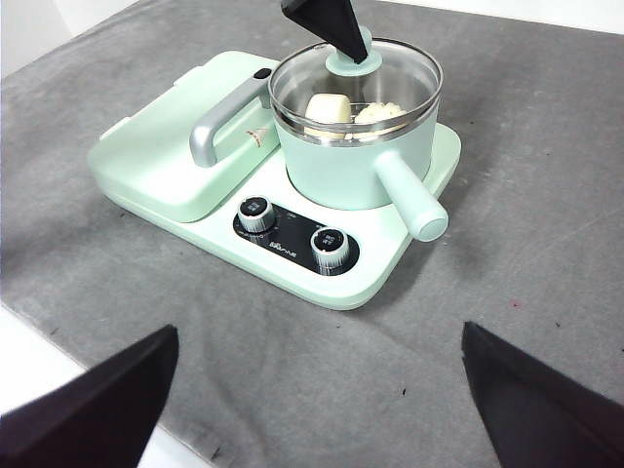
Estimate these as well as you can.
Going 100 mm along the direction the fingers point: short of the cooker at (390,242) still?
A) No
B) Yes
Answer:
B
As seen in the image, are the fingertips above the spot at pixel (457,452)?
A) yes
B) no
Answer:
A
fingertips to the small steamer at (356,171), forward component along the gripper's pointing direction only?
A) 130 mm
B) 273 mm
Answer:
B
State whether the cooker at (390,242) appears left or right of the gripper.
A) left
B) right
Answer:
B
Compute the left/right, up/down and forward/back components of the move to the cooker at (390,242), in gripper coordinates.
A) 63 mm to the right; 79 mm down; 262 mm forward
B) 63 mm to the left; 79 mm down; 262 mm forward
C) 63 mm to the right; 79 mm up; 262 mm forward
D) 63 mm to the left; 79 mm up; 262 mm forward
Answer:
A
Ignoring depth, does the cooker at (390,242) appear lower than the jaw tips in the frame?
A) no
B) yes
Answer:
A
